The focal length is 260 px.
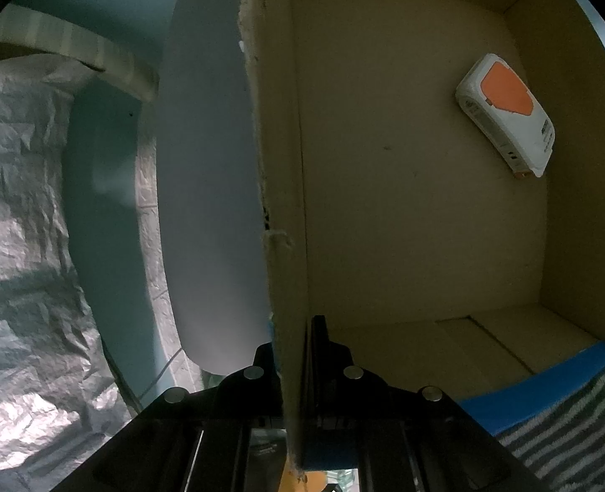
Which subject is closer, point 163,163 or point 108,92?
point 163,163

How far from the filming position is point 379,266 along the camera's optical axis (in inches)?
6.21

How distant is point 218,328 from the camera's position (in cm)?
17.1

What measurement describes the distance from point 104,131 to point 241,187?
367 millimetres

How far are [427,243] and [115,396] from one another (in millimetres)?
324

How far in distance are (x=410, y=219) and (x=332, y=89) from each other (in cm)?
9.7

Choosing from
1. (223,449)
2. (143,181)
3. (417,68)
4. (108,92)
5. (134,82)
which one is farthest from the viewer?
(143,181)

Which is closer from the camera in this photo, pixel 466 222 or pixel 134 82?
pixel 466 222

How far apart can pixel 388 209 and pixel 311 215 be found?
0.048 metres

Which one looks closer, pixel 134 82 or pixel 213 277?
pixel 213 277

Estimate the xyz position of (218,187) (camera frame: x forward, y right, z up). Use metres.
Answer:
(0.155, -0.054, 0.038)

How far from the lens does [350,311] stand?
16.3 centimetres

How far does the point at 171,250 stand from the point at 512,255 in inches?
9.99

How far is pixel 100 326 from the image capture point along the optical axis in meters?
0.306

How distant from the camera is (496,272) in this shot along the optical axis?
5.96 inches

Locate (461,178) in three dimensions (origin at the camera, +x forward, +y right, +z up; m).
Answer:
(0.145, 0.107, 0.046)

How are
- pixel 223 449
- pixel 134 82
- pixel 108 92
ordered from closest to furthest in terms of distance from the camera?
pixel 223 449, pixel 134 82, pixel 108 92

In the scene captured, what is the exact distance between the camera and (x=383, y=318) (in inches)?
6.43

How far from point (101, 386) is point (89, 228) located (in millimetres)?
235

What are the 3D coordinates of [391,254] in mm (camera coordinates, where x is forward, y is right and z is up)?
(156, 57, -5)

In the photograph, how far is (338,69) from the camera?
139 mm

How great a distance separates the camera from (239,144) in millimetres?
150

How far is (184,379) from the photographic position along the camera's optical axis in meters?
0.556
